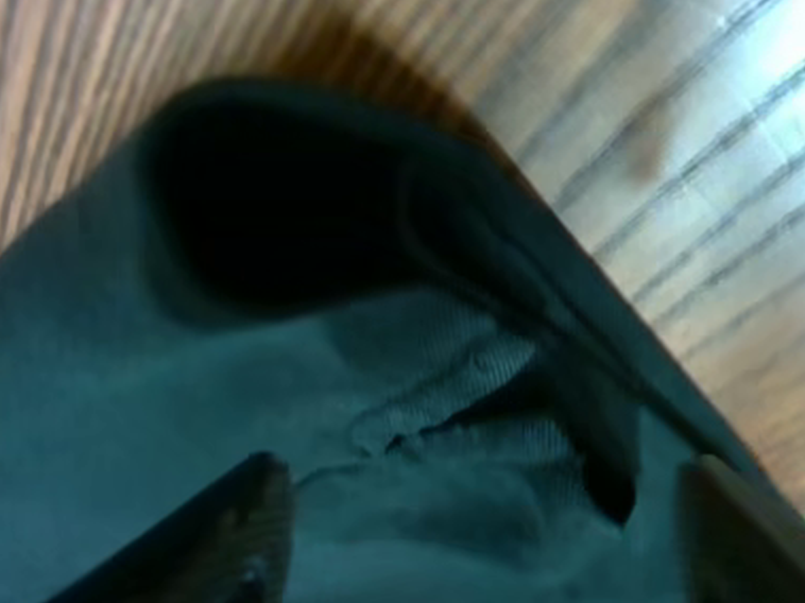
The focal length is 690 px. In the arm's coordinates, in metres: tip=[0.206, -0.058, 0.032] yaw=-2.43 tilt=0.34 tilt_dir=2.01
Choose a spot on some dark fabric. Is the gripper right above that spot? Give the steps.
Dark fabric: pixel (300, 291)
Where the gripper would land: (497, 322)
Offset right in the image ≈ -0.034 m
Offset up in the image ≈ 0.005 m
Image right, in the arm's axes = (cos(yaw), sin(yaw)) = (cos(-2.43), sin(-2.43)) = (-0.757, -0.653)
Image up, in the arm's axes = (-sin(yaw), cos(yaw)) = (0.653, -0.757)
Move = offset right × image right + offset up × image up = -0.034 × (-0.757, -0.653) + 0.005 × (0.653, -0.757) = (0.029, 0.018) m
New position = tip + move = (0.206, -0.058) + (0.029, 0.018) = (0.235, -0.040) m
Distance to move = √(0.029² + 0.018²) = 0.034 m
Lined up (within 0.02 m)? 0.034 ≥ 0.02, so no
